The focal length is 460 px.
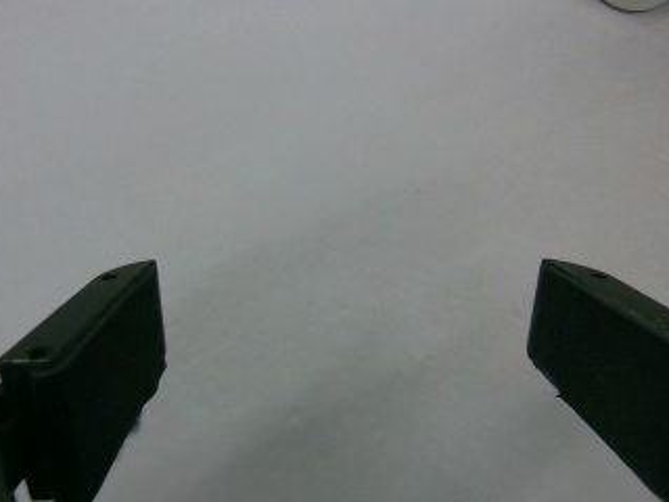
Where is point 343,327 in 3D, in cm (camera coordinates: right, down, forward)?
(0.3, 2.4, 14.5)

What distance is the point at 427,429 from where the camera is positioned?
0.127 metres

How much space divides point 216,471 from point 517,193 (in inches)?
5.42

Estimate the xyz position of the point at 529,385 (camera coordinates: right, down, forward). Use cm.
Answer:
(5.6, 3.9, 13.2)

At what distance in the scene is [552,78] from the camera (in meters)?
0.205

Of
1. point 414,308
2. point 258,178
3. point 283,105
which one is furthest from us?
point 283,105

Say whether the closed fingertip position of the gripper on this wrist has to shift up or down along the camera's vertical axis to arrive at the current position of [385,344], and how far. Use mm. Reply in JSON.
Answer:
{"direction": "down", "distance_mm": 21}

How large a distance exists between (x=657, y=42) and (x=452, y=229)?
0.480ft

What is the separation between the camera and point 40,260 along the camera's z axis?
0.166m

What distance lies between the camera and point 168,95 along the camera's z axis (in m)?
0.217

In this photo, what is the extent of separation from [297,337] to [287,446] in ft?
0.106

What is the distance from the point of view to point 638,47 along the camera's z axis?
0.699 ft

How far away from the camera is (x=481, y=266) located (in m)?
0.154

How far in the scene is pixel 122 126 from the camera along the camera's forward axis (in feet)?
0.676

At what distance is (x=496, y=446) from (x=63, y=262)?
0.159 meters

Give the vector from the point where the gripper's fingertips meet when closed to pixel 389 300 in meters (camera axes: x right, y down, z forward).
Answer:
(0.014, 0.008, 0.035)

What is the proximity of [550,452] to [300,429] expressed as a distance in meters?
0.067

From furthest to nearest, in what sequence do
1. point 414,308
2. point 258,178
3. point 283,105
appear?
point 283,105 → point 258,178 → point 414,308

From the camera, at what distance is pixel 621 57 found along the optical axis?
210 millimetres

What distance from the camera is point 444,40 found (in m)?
0.227

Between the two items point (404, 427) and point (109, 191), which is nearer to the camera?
point (404, 427)

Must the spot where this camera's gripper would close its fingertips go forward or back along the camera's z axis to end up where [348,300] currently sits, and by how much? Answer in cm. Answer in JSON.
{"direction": "forward", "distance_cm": 3.6}

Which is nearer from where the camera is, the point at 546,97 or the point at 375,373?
the point at 375,373

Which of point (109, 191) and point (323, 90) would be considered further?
point (323, 90)

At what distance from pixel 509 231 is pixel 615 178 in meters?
0.048

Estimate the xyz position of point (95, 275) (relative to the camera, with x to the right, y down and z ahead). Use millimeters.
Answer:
(-87, 9, 160)

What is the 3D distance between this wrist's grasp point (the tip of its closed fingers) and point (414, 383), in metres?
0.042
